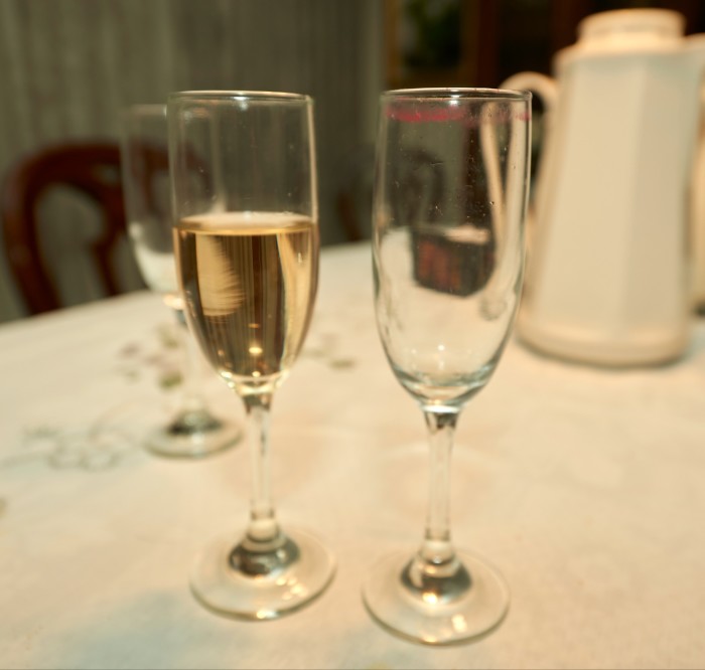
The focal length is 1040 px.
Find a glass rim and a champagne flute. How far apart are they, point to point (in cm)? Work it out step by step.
Glass rim: at (459, 93), depth ≈ 35.2 cm
Champagne flute: at (447, 318), depth ≈ 37.5 cm
Difference in the image plane ≈ 7.6 cm
Depth difference = 37.5 − 35.2 = 2.3 cm
Straight-line distance = √(difference in the image plane² + depth difference²) = √(7.6² + 2.3²) = 7.9 cm
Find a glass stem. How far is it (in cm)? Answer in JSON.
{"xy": [438, 486], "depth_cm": 40.9}
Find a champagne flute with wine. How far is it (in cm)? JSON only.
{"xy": [248, 312], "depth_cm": 40.6}
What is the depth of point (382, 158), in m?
0.373
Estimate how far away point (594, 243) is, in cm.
61.6
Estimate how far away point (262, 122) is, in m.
0.397
